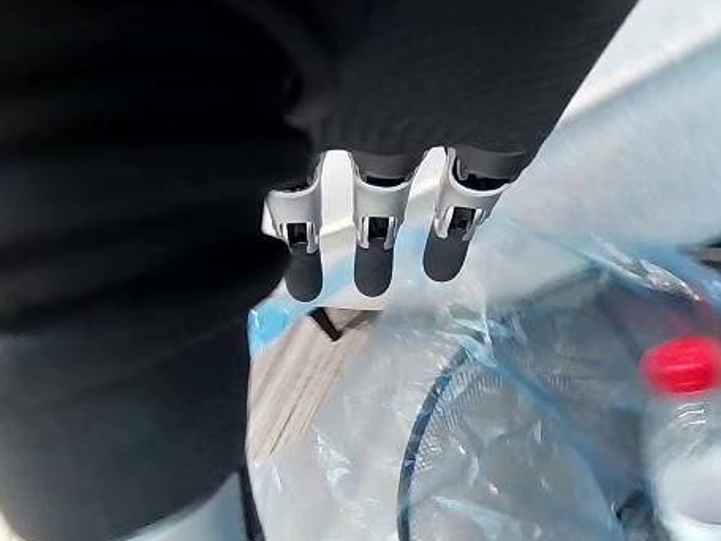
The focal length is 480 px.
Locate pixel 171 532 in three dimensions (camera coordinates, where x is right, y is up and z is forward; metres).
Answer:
(-0.027, -0.038, 0.065)

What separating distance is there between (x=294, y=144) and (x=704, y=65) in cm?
23.2

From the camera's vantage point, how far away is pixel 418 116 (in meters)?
0.07

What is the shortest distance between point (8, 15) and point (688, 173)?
0.959 ft

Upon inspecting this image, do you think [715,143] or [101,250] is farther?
[715,143]

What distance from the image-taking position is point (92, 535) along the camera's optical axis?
0.189 feet

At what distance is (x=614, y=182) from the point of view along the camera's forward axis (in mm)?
257

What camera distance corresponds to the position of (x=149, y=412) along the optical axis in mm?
58

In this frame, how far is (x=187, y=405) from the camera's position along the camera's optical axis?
0.200 ft

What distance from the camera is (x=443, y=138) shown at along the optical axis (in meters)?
0.08

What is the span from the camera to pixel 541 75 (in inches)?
2.75

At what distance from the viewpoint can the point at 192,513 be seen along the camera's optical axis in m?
0.07

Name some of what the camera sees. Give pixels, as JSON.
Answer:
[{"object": "blue plastic bag", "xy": [516, 437]}, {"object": "clear bottle", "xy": [713, 484]}]

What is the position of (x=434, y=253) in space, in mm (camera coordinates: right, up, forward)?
(23, 5, 152)

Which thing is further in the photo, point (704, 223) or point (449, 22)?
point (704, 223)

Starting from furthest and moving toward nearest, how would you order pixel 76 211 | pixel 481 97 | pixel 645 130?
pixel 645 130 → pixel 481 97 → pixel 76 211

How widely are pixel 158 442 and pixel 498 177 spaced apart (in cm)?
8.9

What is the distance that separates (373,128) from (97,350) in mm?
49
